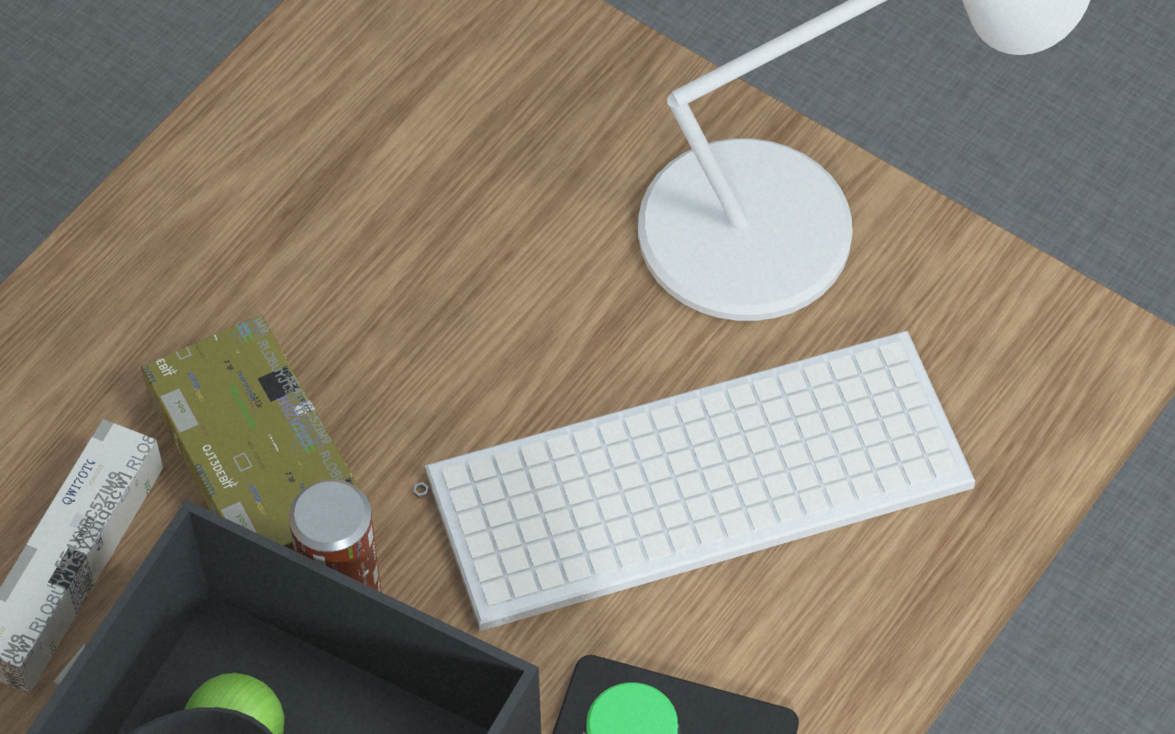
**Question:** How do the point at (847,129) and the box @ (72,548) compare, which is closer to the camera?
**Answer:** box @ (72,548)

**Question:** The point at (254,328) is how far from the box @ (72,548)? [m] Roughly is fine. Number only.
**Answer:** 0.2

**Question:** Compute the norm of the vector from the keyboard @ (696,479) to the point at (767,721). [m] Roughly is fine. Number only.
**Answer:** 0.2

**Question:** between the keyboard @ (696,479) and the point at (1071,667) which is further from camera
**Answer:** point at (1071,667)

